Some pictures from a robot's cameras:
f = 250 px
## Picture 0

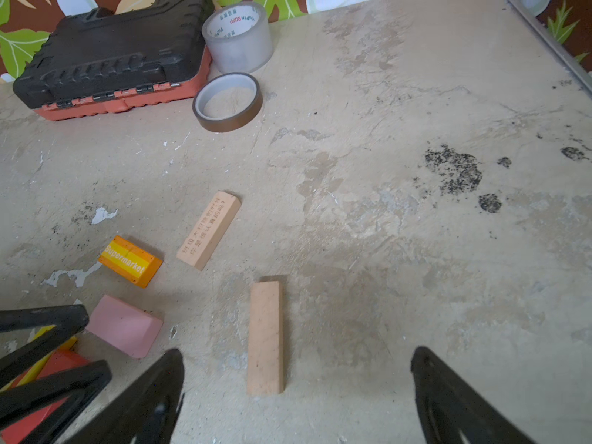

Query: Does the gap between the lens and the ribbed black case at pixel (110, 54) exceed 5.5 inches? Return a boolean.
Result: True
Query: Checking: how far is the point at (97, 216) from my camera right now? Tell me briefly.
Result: It's about 11.5 inches away.
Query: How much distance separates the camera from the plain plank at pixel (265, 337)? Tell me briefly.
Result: It's about 7.6 inches away.
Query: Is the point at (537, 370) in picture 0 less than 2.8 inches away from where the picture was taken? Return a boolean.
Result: False
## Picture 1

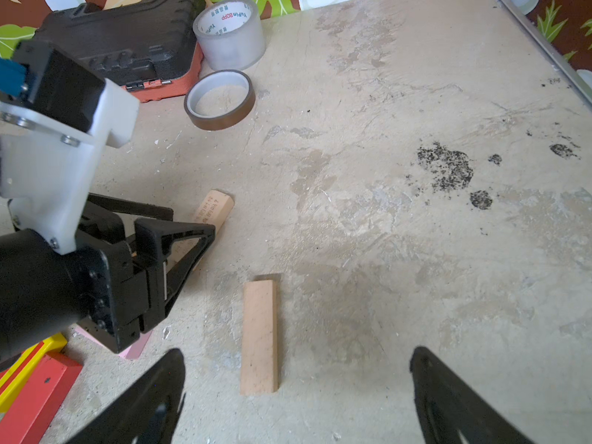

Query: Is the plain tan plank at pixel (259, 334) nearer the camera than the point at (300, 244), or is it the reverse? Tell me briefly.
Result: Closer: the plain tan plank at pixel (259, 334)
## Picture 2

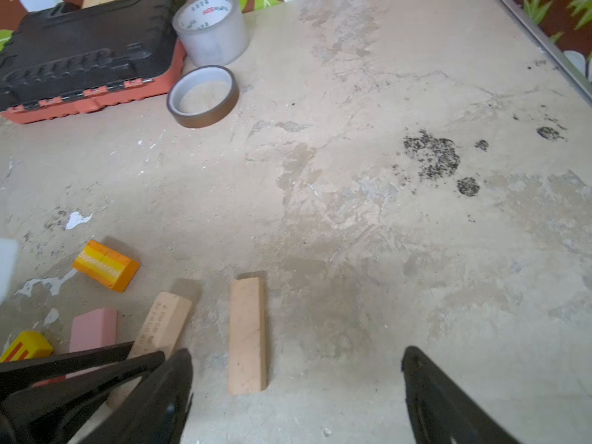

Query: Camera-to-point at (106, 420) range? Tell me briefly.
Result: Close to 2.6 inches.
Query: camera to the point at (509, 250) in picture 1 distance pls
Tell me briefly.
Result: Roughly 8.1 inches.
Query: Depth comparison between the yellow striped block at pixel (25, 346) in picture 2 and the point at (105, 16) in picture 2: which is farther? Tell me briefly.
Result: The point at (105, 16) in picture 2 is the farther one.
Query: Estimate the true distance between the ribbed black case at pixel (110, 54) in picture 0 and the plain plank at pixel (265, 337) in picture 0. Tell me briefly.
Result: My estimate is 15.9 inches.
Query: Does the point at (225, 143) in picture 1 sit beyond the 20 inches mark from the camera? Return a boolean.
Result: False
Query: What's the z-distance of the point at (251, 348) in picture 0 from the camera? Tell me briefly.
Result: 7.5 inches or so.
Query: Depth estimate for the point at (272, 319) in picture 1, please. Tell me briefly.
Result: Roughly 7.7 inches from the viewpoint.
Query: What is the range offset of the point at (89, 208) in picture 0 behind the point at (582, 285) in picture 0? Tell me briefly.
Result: Estimated 4.4 inches.
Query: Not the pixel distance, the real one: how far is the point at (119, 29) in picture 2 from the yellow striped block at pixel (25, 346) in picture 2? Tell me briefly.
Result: About 14.1 inches.
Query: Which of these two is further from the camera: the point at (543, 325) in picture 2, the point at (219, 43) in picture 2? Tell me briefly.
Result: The point at (219, 43) in picture 2, it's more distant.
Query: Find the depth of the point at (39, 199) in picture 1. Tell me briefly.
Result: Its depth is about 5.2 inches.
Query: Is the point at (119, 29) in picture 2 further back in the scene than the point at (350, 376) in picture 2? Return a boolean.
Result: True
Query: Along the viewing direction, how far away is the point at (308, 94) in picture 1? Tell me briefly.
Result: Estimated at 12.7 inches.
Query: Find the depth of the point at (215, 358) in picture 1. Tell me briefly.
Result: The depth is 8.0 inches.
